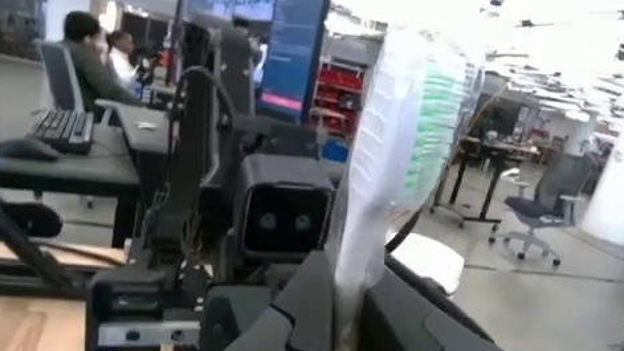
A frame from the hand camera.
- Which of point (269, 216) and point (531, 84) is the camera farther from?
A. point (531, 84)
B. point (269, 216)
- A
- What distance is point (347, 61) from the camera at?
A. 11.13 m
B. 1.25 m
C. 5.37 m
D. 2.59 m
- C
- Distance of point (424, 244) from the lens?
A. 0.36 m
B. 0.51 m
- B
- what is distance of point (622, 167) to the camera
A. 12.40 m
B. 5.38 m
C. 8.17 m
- B
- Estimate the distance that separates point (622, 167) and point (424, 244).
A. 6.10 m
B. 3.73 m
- A
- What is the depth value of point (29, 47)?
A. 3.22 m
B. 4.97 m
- B
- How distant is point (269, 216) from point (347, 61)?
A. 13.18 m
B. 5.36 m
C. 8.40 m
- B
